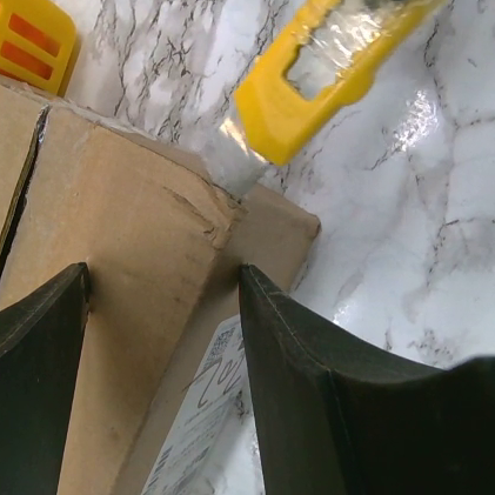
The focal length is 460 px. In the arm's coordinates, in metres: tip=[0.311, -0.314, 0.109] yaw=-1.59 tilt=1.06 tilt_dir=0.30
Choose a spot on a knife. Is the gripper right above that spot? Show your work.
Knife: pixel (333, 48)
Going straight down, the gripper lands at: (163, 276)
Offset right in the image ≈ 0.060 m
Offset up in the image ≈ 0.053 m
Image right, in the arm's axes = (cos(yaw), sin(yaw)) = (cos(-1.59), sin(-1.59)) = (-0.019, -1.000)
Image up, in the arm's axes = (-sin(yaw), cos(yaw)) = (1.000, -0.019)
Move = offset right * image right + offset up * image up = 0.060 * (-0.019, -1.000) + 0.053 * (1.000, -0.019) = (0.052, -0.061) m
Target = tip + move = (0.311, -0.314) + (0.052, -0.061) = (0.363, -0.375) m
Length of the move = sqrt(0.052^2 + (-0.061)^2) = 0.080 m
Lined up (within 0.02 m)? 0.080 >= 0.02, so no
